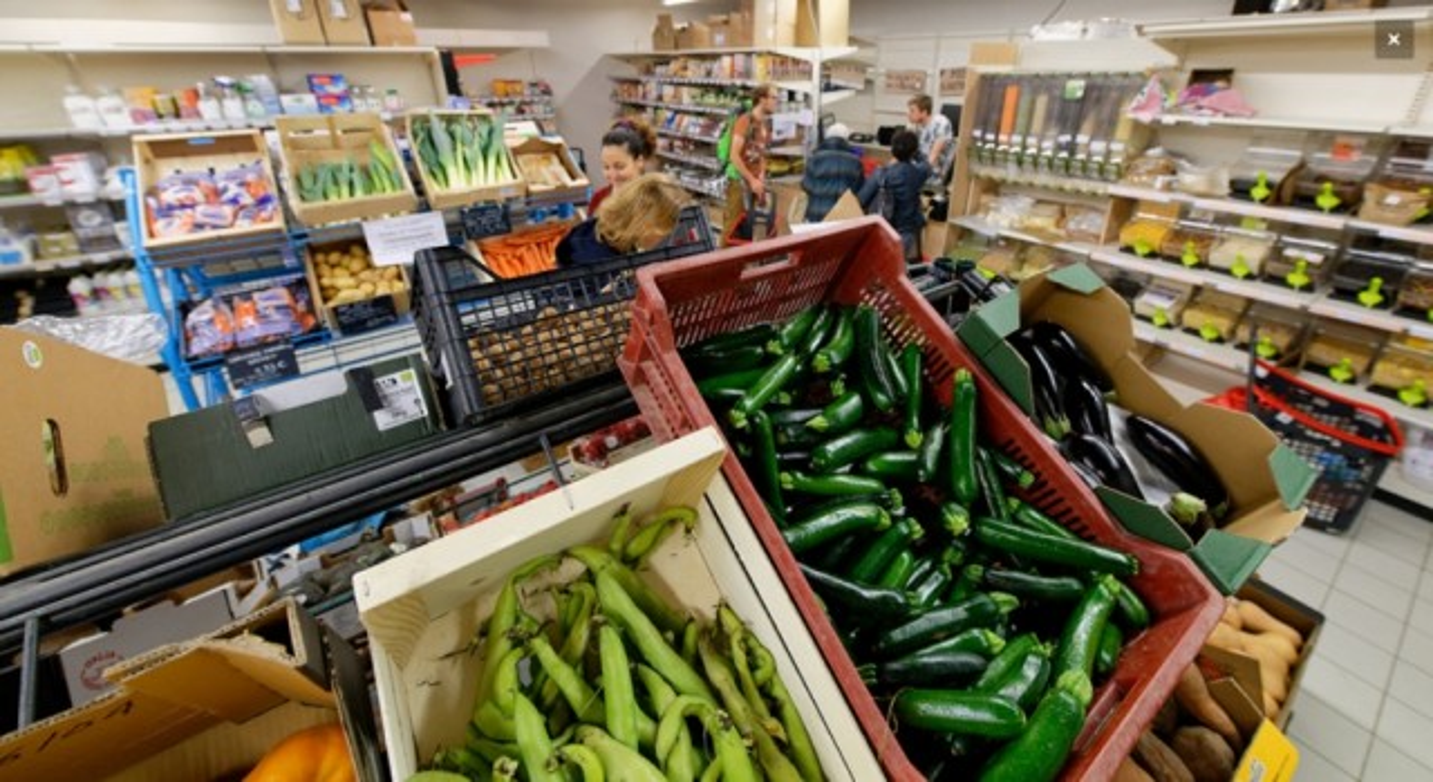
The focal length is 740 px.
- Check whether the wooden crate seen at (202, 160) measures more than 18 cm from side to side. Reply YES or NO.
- YES.
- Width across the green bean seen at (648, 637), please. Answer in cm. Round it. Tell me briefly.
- About 2 cm, judging by the image.
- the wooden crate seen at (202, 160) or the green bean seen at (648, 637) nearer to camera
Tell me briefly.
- the green bean
